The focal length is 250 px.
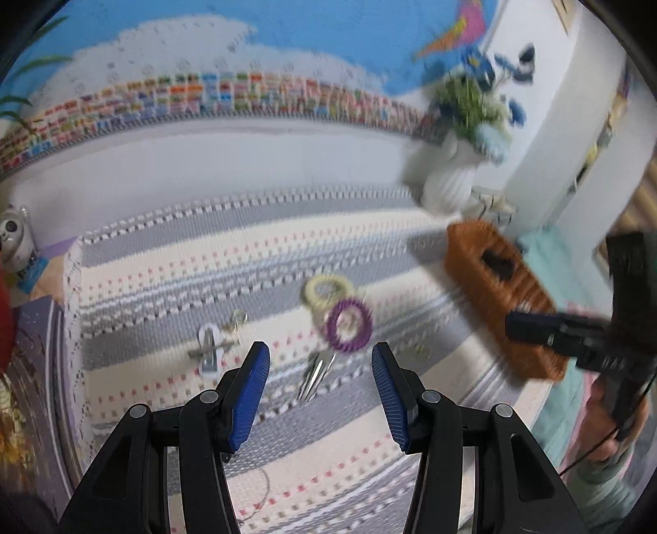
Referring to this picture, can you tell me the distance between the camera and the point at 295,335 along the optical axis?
23.8 centimetres

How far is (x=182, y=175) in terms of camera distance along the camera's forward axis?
0.877 ft

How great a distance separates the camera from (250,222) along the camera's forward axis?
0.307m

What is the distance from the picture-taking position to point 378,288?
12.05 inches

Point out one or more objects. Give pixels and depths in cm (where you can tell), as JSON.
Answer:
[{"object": "white clip", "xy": [210, 347], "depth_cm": 20.5}, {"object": "purple coil ring", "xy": [349, 325]}, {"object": "silver clip", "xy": [316, 376], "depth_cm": 21.7}, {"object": "wicker basket", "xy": [472, 263], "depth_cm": 29.2}, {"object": "pale yellow coil ring", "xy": [327, 288]}]

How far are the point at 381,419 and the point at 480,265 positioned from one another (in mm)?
228

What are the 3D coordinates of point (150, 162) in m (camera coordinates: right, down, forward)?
(-0.208, -0.143, 0.229)

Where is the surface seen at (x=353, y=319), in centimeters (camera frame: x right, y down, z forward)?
(3.2, 4.2, 26.7)

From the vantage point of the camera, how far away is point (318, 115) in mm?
295

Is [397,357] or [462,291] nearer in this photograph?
[397,357]

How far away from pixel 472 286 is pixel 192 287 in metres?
0.354

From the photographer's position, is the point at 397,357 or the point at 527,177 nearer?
the point at 397,357

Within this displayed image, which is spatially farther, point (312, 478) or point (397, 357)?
point (397, 357)

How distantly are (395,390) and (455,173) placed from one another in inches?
17.82

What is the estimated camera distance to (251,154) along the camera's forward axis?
0.299 metres

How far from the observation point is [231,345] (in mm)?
213

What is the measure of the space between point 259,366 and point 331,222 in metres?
0.282

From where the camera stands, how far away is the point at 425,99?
332 millimetres
